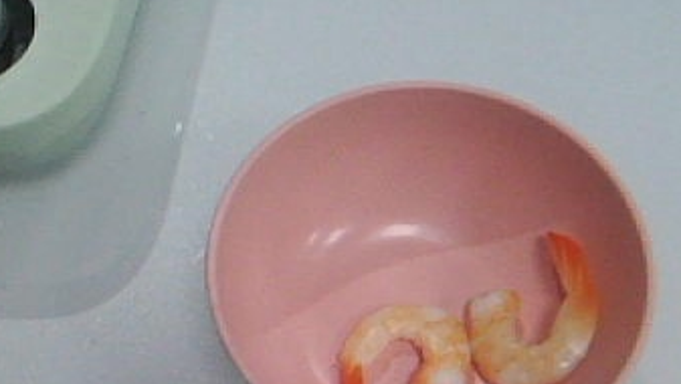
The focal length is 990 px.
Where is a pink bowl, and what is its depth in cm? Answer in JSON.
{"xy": [401, 195], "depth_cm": 36.2}
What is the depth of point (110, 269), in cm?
37.8
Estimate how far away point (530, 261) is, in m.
0.35
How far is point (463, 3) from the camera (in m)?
0.42
